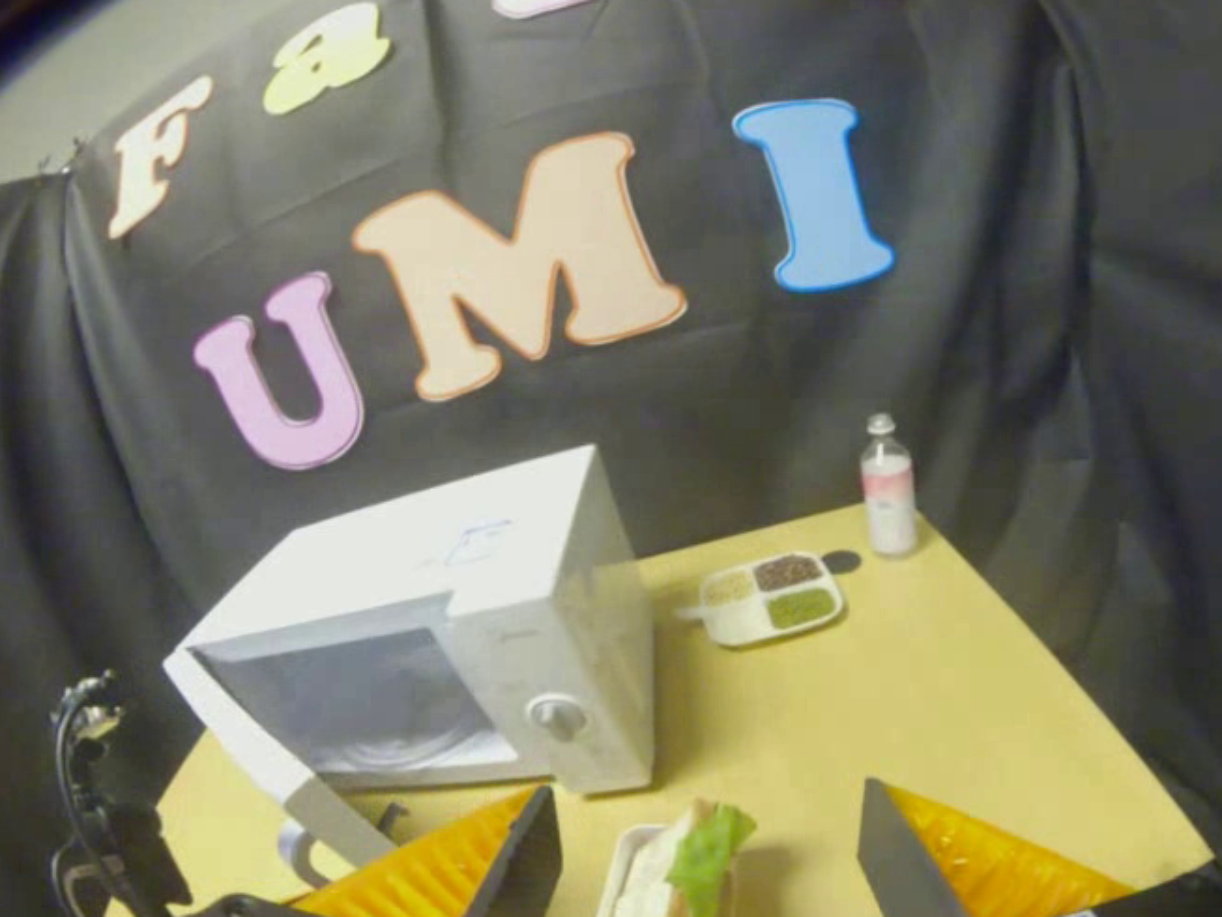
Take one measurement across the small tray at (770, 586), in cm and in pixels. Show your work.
Actual size ≈ 17.9 cm
Opposite edges: (690, 617), (836, 583)
Apparent size = √((836 − 690)² + (617 − 583)²) = 150 px
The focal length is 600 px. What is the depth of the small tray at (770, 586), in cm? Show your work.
Distance = focal length × actual size ÷ apparent size = 600 × 17.9 ÷ 150 = 71.6 cm
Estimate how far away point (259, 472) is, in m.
0.748
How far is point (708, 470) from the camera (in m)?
0.826
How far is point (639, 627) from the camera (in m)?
0.613
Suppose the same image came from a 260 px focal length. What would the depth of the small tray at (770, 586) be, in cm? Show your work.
Distance = focal length × actual size ÷ apparent size = 260 × 17.9 ÷ 150 = 31.0 cm
